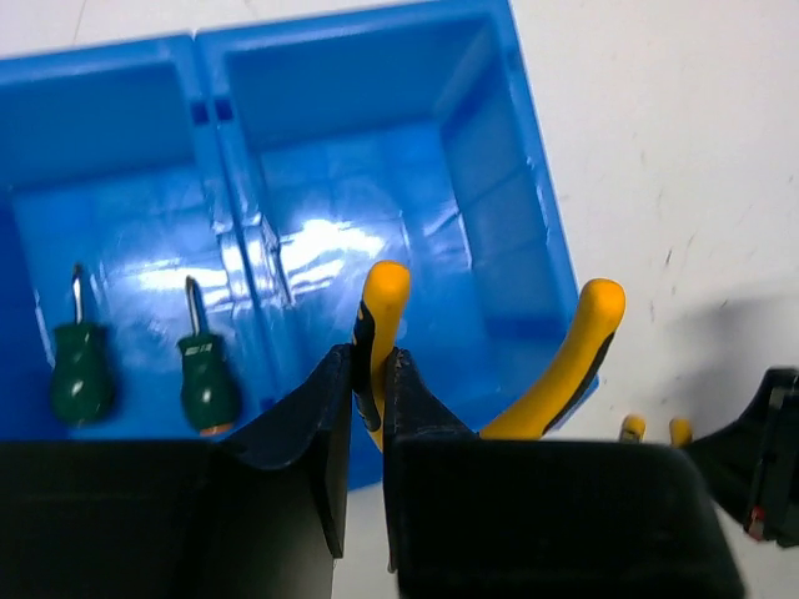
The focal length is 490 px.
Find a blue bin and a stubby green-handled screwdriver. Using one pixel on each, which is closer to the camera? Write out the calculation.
Blue bin: pixel (109, 187), depth ≈ 30.8 cm
Stubby green-handled screwdriver: pixel (81, 386), depth ≈ 27.7 cm
Compare the depths: 27.7 < 30.8
Closer: stubby green-handled screwdriver
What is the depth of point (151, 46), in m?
0.212
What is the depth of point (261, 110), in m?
0.277
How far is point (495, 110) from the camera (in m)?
0.258
